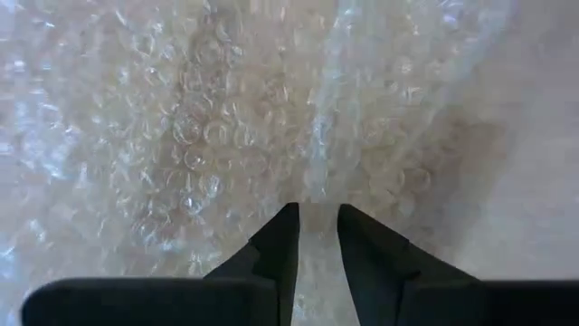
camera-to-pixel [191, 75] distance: 10.1cm
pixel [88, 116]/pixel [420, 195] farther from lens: pixel [420, 195]
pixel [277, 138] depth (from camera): 10.8cm
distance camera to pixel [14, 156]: 9.8cm
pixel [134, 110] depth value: 10.2cm
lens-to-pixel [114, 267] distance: 11.2cm
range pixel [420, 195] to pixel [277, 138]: 6.4cm
